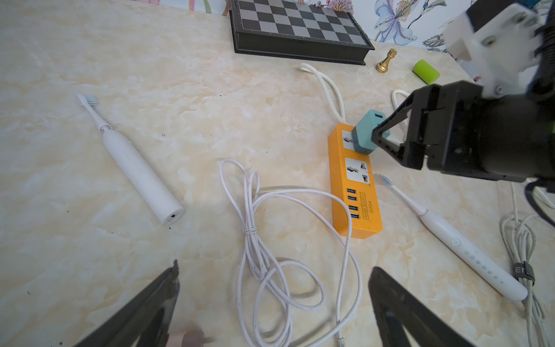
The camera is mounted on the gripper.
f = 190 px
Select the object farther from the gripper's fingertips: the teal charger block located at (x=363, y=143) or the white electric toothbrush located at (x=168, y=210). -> the teal charger block
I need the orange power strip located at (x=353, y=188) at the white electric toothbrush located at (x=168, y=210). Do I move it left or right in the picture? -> left
